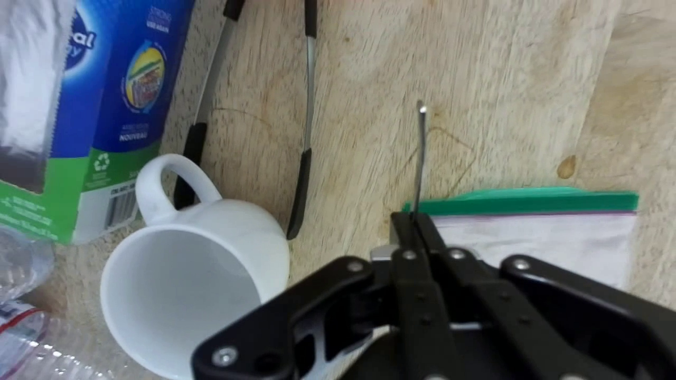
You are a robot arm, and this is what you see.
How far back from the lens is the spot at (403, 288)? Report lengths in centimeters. Somewhere near 10.1 centimeters.
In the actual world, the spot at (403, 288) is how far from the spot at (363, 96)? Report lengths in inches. Around 8.3 inches.
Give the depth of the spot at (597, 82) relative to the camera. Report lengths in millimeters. Estimated at 268 millimeters.
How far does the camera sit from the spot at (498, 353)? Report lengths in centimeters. 8.7 centimeters or so.
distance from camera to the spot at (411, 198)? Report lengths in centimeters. It's about 29.7 centimeters away.
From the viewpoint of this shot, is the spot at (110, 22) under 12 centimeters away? no
